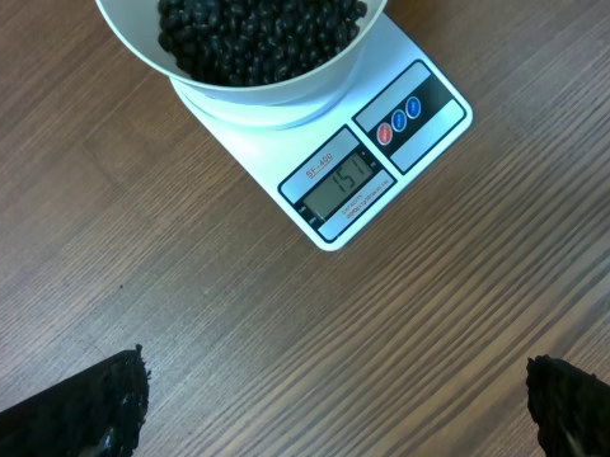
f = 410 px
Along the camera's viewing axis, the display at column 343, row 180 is 294 mm out.
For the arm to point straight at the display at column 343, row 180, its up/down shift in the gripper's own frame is 26 mm down.
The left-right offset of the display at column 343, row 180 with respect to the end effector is 4 mm to the left.
